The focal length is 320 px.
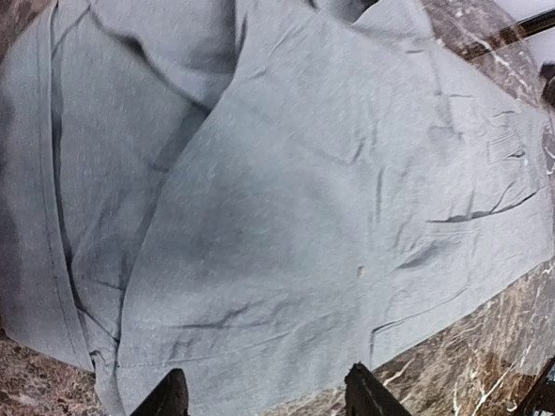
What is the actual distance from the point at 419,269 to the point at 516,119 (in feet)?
1.13

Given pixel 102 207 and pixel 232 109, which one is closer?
pixel 102 207

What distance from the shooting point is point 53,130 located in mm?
133

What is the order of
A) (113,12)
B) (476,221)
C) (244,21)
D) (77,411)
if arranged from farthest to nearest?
(476,221), (244,21), (113,12), (77,411)

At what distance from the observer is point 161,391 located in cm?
7.3

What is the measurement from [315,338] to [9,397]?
18.6 centimetres

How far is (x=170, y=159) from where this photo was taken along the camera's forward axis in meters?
0.16

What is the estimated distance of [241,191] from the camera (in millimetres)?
178

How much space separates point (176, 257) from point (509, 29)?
0.70 metres

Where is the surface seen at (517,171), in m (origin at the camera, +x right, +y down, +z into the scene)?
(0.334, -0.051, 0.360)

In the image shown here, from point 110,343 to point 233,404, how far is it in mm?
80

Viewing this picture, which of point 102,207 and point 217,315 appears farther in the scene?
point 217,315

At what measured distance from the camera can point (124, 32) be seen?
152 millimetres

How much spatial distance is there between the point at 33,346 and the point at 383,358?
0.23 metres

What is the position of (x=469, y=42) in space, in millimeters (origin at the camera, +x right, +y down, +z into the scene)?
(256, -218, 338)

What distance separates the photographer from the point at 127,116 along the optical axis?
15.2cm

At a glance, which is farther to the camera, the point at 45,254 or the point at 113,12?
the point at 113,12

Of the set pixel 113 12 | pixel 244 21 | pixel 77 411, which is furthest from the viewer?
pixel 244 21

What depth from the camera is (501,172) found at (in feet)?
1.07

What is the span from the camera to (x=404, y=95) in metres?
0.25

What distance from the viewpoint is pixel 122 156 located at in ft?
0.49

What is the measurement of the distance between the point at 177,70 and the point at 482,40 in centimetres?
44.2

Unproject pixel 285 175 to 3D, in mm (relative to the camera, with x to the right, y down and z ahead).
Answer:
(5, -20, 191)
